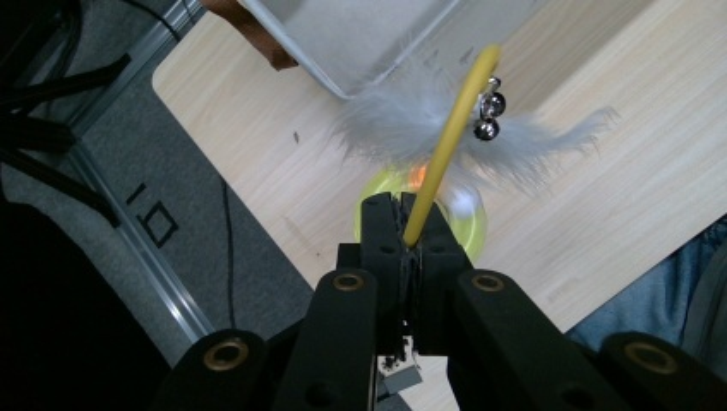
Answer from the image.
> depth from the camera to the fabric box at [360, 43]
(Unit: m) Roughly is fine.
0.45 metres
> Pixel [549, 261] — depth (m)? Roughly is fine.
0.41 metres
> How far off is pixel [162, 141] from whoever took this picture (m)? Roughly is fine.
1.24 metres
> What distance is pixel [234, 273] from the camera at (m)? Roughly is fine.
1.18 metres
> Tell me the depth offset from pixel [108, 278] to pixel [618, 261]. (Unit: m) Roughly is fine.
-0.88 metres
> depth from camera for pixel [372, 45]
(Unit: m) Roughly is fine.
0.45 metres
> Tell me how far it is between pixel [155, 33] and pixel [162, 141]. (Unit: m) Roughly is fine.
0.37 metres
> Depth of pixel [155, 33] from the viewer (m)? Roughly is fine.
1.25 metres
